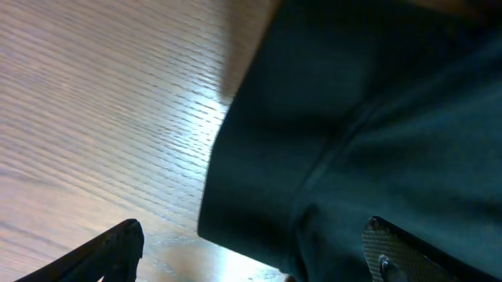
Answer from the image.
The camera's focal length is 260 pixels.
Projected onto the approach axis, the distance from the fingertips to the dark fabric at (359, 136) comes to 2.6in.
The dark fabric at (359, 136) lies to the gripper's right.
